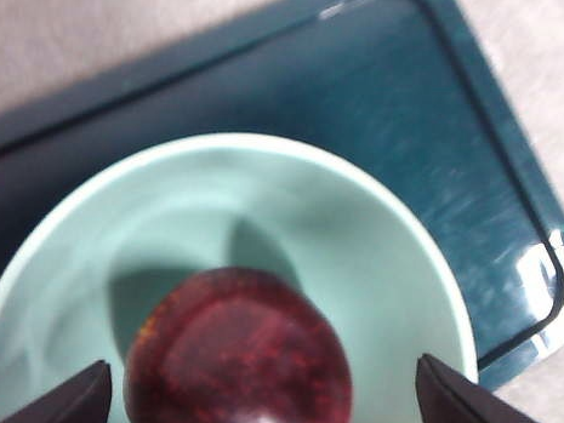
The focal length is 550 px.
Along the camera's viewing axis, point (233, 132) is 19.6 centimetres out.
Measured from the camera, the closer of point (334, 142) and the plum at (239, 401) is the plum at (239, 401).
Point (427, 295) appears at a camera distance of 15.6 centimetres.
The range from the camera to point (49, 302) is 14.4 centimetres.
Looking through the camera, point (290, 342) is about 13.5 centimetres away.
